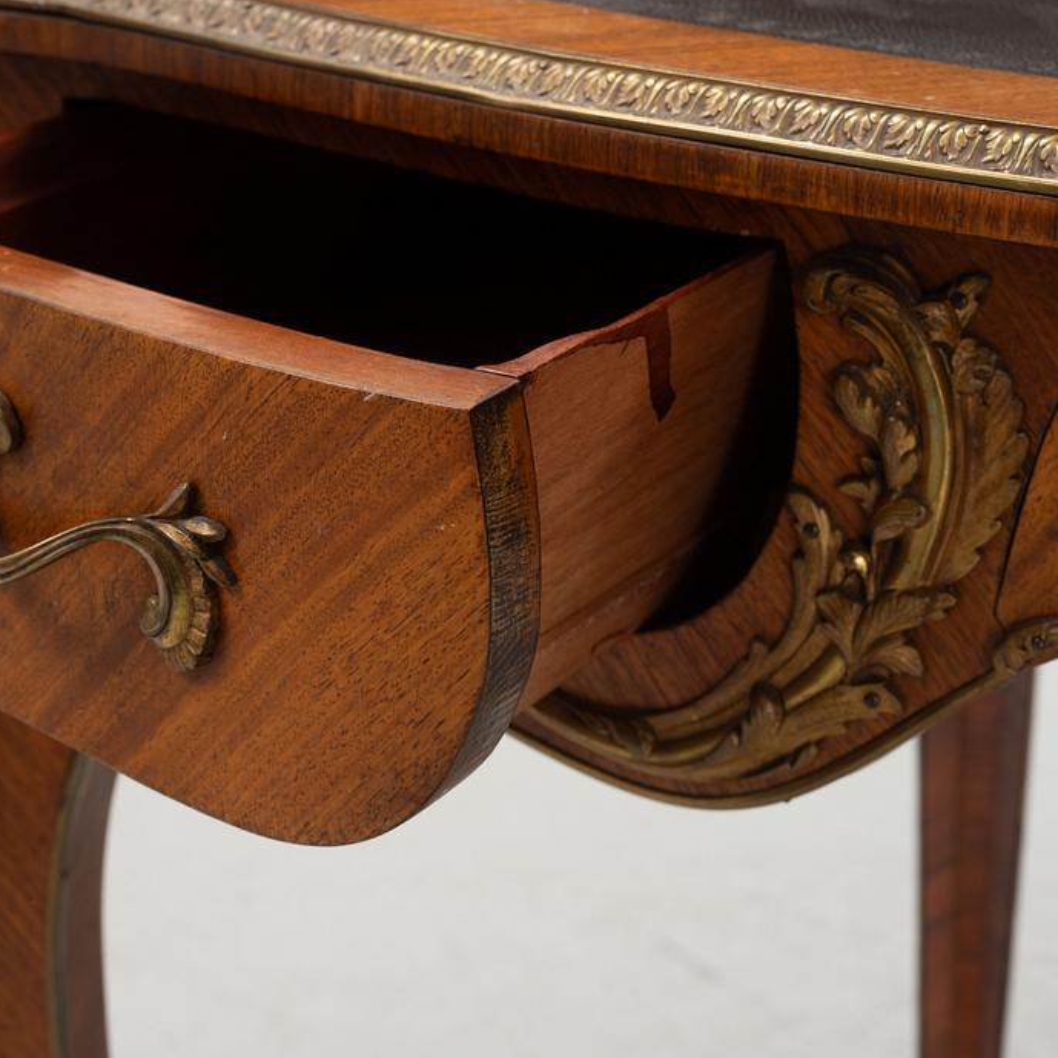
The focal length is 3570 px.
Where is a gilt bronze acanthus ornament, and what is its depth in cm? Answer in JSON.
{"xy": [863, 573], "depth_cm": 100.1}
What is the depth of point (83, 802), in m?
1.149
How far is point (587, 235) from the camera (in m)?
1.122
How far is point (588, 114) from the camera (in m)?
0.965
